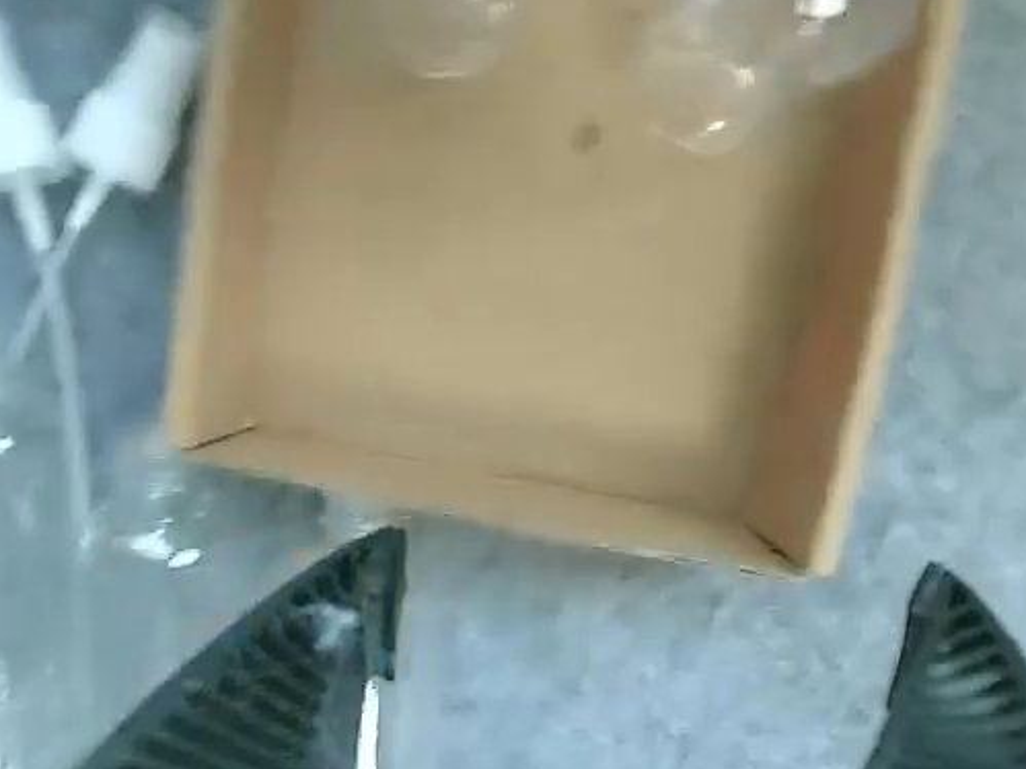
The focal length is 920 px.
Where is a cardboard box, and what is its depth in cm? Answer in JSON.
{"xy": [461, 307], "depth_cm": 24.3}
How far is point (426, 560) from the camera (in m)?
0.251
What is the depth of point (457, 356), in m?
0.244
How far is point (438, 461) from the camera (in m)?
0.247
